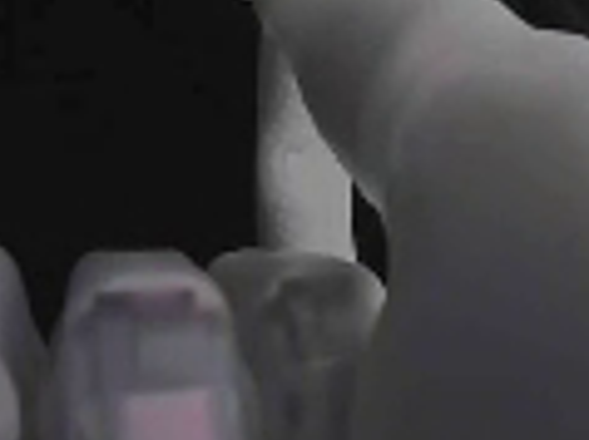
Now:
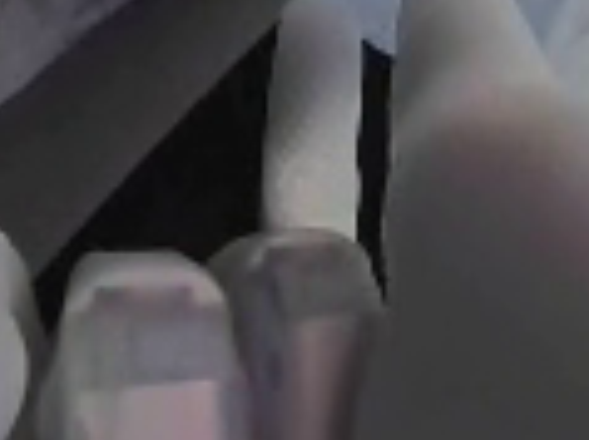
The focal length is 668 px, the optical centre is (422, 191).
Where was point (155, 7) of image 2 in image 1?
out of view
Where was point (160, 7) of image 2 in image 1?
out of view
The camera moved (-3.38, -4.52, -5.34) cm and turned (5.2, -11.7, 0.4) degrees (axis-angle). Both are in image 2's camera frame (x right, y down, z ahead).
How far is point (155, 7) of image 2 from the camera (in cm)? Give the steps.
Match in image 1: out of view, so can't triangulate
Depth ≈ 27.0 cm
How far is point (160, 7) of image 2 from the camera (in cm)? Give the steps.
Match in image 1: out of view, so can't triangulate
Depth ≈ 27.3 cm
